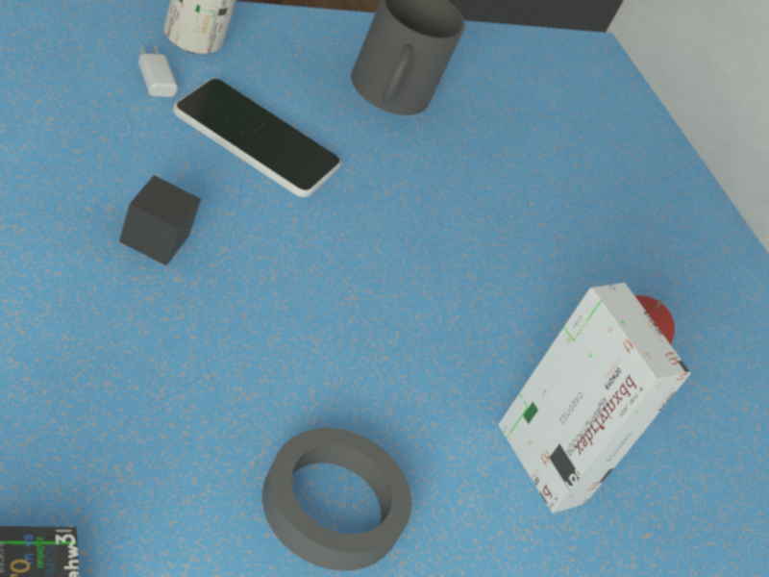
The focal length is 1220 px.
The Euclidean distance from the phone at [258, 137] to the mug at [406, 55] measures 16.8 cm.
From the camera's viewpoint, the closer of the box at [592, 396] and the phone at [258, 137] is the box.
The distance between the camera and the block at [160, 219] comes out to 97.4 cm.
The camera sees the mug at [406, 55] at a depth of 118.4 cm.
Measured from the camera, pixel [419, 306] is 107.4 cm away.
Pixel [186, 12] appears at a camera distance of 117.4 cm.
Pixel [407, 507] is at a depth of 88.8 cm.
